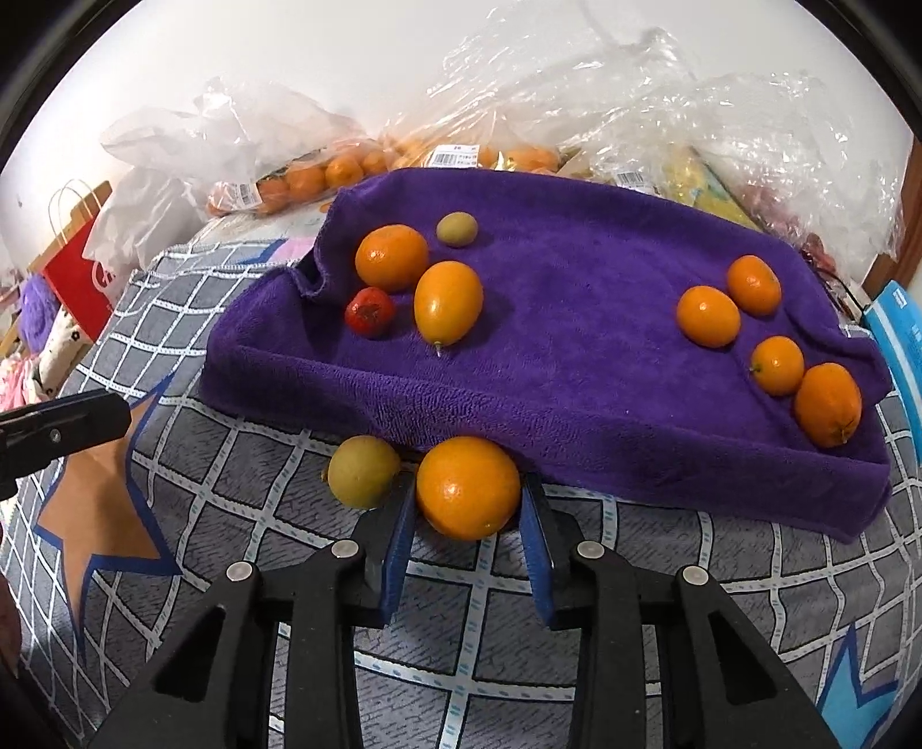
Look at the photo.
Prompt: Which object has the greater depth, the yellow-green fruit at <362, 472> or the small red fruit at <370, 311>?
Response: The small red fruit

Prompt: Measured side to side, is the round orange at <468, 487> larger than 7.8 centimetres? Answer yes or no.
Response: No

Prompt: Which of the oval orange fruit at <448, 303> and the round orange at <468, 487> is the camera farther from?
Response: The oval orange fruit

